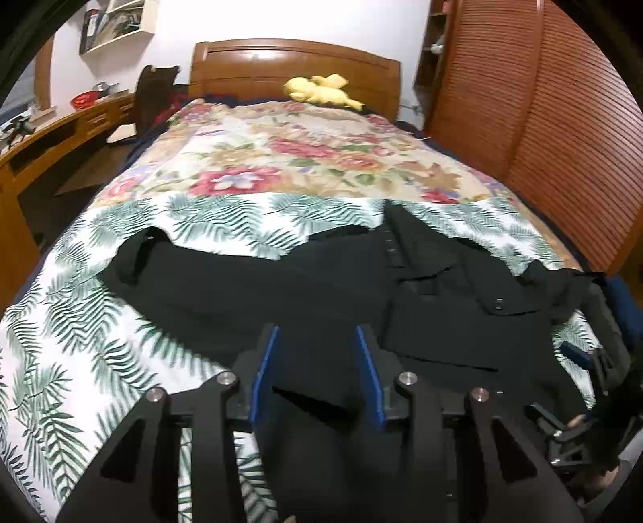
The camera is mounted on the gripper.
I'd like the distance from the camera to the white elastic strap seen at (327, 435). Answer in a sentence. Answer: I can't answer that: there isn't a white elastic strap in the photo.
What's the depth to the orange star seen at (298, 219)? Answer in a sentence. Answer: I can't spot any orange star.
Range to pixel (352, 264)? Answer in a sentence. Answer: From where the picture was taken, pixel (352, 264) is about 33.1 centimetres away.
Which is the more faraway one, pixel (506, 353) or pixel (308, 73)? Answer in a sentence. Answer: Of pixel (506, 353) and pixel (308, 73), the camera is farther from pixel (308, 73).
